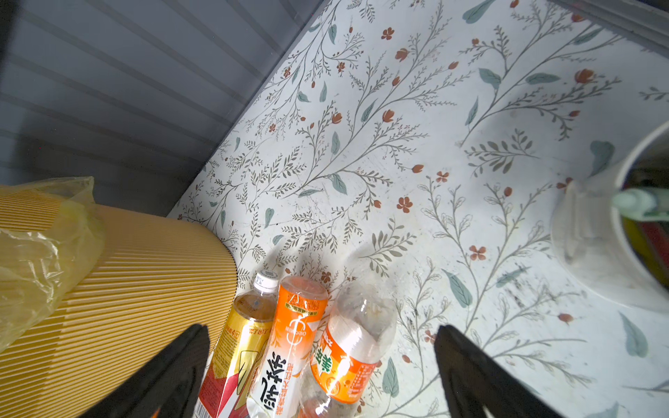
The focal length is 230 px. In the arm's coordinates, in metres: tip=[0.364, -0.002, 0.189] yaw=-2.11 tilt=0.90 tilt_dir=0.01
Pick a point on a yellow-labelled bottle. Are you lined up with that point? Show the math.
Yellow-labelled bottle: at (242, 341)
Going straight down, the gripper lands at: (416, 296)
Offset right in the picture: about -0.189 m
Offset up in the picture: about -0.052 m
Picture right, in the arm's axes = (cos(yaw), sin(yaw)) = (cos(-2.11), sin(-2.11)) = (-0.513, -0.858)
Picture up, in the arm's axes = (-sin(yaw), cos(yaw)) = (0.858, -0.513)
Move = offset right * picture right + offset up * picture up = -0.189 * (-0.513, -0.858) + (-0.052) * (0.858, -0.513) = (0.052, 0.189) m
Target = tip + move = (0.364, -0.002) + (0.052, 0.189) = (0.416, 0.187) m
Distance to move = sqrt(0.052^2 + 0.189^2) = 0.196 m
Lined up (within 0.02 m)? 0.196 >= 0.02, so no
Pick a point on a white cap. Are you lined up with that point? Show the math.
White cap: at (266, 282)
Going straight down, the gripper lands at: (416, 296)
Offset right in the picture: about -0.170 m
Offset up in the picture: about 0.012 m
Picture right, in the arm's axes = (cos(yaw), sin(yaw)) = (cos(-2.11), sin(-2.11)) = (-0.513, -0.858)
Picture up, in the arm's axes = (-sin(yaw), cos(yaw)) = (0.858, -0.513)
Move = offset right * picture right + offset up * picture up = -0.170 * (-0.513, -0.858) + 0.012 * (0.858, -0.513) = (0.098, 0.140) m
Target = tip + move = (0.364, -0.002) + (0.098, 0.140) = (0.462, 0.138) m
Distance to move = sqrt(0.098^2 + 0.140^2) = 0.171 m
Lined up (within 0.02 m)? 0.171 >= 0.02, so no
